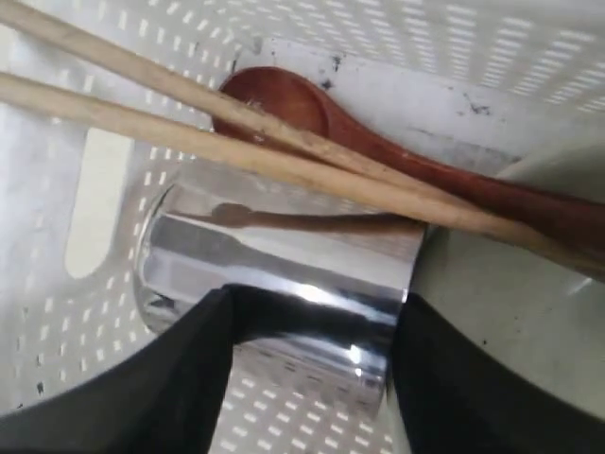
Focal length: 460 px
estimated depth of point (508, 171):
0.140 metres.
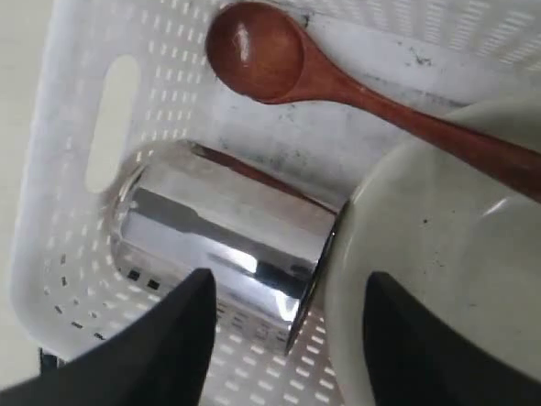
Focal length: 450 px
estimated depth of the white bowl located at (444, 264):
0.193 metres.
